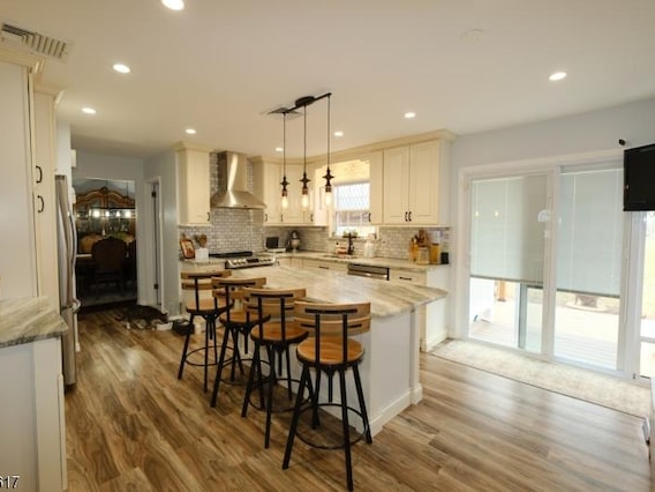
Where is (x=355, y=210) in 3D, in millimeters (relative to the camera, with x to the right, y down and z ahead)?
(455, -568, 5416)

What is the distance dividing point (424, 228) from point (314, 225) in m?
2.02

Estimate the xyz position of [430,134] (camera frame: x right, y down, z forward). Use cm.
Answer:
(122, -132, 398)

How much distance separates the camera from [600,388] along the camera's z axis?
3.02 m

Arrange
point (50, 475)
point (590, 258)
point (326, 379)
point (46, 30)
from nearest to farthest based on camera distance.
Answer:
point (50, 475)
point (46, 30)
point (326, 379)
point (590, 258)

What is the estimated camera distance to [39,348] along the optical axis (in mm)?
1550

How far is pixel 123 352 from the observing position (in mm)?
3758

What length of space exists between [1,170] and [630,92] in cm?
475

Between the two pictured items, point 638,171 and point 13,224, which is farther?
point 638,171

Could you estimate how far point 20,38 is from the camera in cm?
199

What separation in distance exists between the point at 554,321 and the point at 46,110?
204 inches

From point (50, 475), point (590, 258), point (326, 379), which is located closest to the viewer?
point (50, 475)

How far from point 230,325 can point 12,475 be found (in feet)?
4.44

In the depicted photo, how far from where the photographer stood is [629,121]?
3041mm

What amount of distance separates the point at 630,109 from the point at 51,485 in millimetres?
4929

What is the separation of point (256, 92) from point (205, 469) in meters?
2.76

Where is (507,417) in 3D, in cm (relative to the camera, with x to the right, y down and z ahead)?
(139, 132, 258)

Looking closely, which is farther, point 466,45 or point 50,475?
point 466,45

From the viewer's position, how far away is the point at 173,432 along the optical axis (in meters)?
2.34

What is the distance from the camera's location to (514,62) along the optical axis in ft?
7.50

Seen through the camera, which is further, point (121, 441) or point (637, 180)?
point (637, 180)

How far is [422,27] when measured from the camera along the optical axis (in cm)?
189

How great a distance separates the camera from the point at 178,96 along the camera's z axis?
2.91 meters
